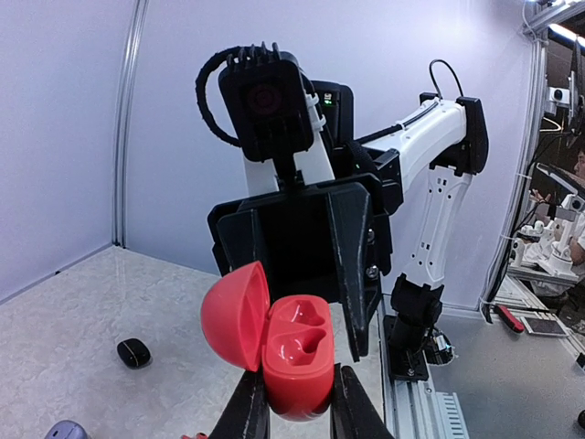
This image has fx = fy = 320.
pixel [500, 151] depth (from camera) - 25.0 in
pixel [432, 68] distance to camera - 24.4 in
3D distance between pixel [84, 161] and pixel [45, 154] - 5.3 in
